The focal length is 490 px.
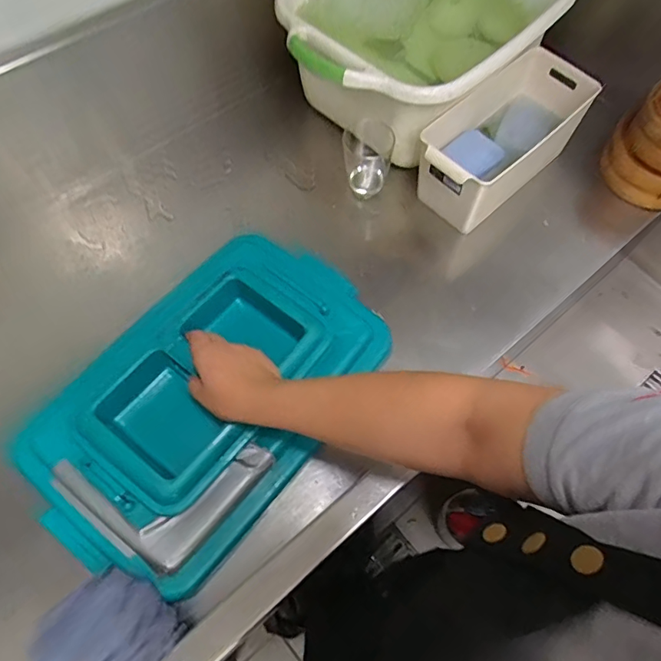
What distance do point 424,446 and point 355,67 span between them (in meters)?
0.515

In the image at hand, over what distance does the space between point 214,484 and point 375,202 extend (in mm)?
545

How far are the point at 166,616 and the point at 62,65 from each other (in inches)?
28.72

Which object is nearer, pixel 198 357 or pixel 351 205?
pixel 198 357

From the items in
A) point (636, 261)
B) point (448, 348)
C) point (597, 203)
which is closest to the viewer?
point (448, 348)

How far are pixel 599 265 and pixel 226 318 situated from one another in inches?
25.89

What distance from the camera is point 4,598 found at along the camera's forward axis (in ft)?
1.962

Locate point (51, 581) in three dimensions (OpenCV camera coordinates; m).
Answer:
(-0.351, 0.317, 0.624)

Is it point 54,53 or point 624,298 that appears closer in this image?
point 54,53

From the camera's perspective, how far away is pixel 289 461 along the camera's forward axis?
577mm

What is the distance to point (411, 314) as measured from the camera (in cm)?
69.9

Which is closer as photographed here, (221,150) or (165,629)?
(165,629)

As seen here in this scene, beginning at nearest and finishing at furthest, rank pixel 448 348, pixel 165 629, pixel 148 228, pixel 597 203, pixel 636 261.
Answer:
pixel 165 629
pixel 448 348
pixel 148 228
pixel 597 203
pixel 636 261

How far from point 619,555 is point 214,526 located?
0.424m

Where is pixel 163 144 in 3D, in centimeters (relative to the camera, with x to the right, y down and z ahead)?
(-27.2, -30.2, 82.0)

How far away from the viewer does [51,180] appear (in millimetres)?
799

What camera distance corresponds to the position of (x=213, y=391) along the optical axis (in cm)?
51.7

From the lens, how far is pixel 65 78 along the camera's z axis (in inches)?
28.66

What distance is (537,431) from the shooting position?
0.318 metres

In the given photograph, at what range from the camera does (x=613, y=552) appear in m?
0.234

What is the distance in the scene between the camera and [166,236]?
2.537ft

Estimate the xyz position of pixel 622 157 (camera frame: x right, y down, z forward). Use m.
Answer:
(0.469, -0.277, 0.776)
